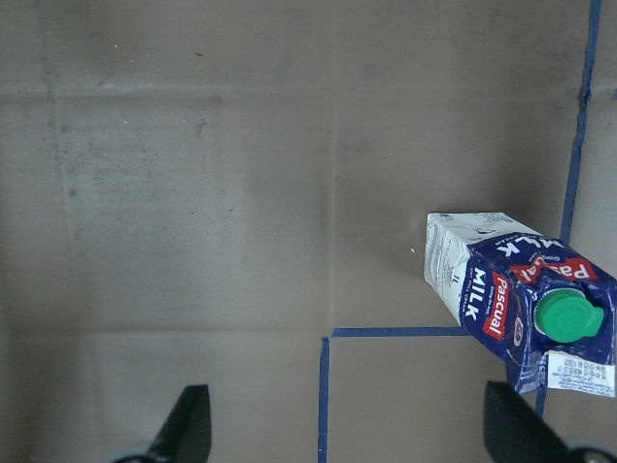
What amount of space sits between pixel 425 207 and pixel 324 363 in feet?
0.630

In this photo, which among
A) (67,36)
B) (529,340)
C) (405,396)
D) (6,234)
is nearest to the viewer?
(529,340)

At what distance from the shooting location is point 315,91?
0.410m

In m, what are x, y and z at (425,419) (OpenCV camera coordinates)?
(0.127, 0.205, 0.491)

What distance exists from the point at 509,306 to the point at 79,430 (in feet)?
1.502

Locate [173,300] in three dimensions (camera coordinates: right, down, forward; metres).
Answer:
(-0.135, 0.069, 0.454)

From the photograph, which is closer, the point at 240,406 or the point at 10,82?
the point at 10,82

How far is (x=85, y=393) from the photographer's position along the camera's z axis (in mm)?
476

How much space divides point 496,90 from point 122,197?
0.361 m

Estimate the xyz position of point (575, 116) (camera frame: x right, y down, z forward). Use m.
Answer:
(0.250, -0.107, 0.420)

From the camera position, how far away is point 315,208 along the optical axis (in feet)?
1.426

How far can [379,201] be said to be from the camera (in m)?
0.434

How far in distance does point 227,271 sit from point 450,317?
23.1cm

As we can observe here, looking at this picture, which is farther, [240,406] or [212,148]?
[240,406]

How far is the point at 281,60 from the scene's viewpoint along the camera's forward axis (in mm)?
403

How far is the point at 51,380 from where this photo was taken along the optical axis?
472 mm

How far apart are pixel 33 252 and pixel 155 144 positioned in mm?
164

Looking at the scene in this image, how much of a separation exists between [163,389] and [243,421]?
0.092 m

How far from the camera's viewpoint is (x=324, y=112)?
414mm

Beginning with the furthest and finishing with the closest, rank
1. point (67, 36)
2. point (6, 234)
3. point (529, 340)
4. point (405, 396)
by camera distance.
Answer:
1. point (405, 396)
2. point (6, 234)
3. point (67, 36)
4. point (529, 340)

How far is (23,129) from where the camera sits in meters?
0.413

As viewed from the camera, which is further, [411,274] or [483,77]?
[411,274]

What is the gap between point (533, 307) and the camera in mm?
268
